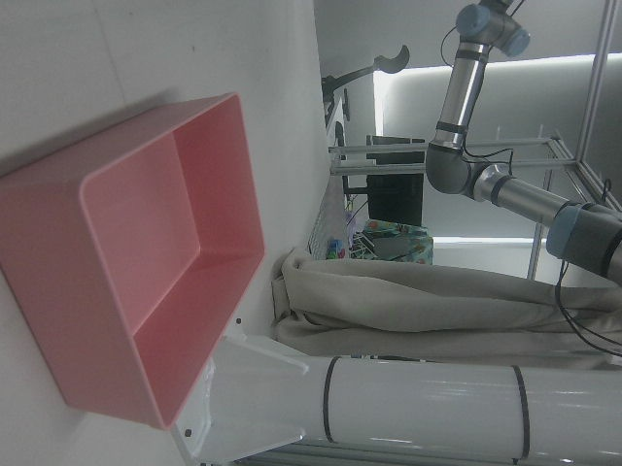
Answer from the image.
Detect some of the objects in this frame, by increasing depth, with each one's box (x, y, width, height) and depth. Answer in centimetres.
- pink plastic box: [0, 94, 263, 335], 50.4 cm
- white cylinder: [523, 368, 99, 97], 55.7 cm
- white cylinder: [328, 359, 195, 100], 59.6 cm
- beige cloth: [273, 250, 349, 119], 98.1 cm

